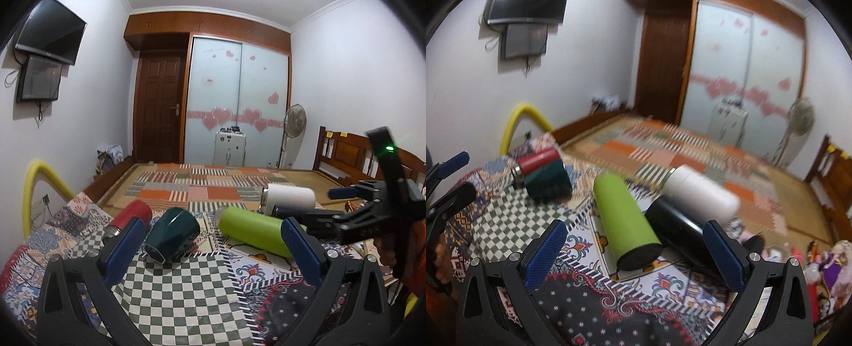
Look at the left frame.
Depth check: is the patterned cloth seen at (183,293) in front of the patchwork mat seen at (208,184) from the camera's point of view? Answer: yes
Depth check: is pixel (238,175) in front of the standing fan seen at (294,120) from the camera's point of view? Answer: yes
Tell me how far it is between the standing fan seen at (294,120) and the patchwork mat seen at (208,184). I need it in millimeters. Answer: 1376 millimeters
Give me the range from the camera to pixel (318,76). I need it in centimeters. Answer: 144.7 centimeters
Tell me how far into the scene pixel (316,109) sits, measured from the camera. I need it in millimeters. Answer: 1596 millimeters
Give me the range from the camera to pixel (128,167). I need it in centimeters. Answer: 116.9 centimeters
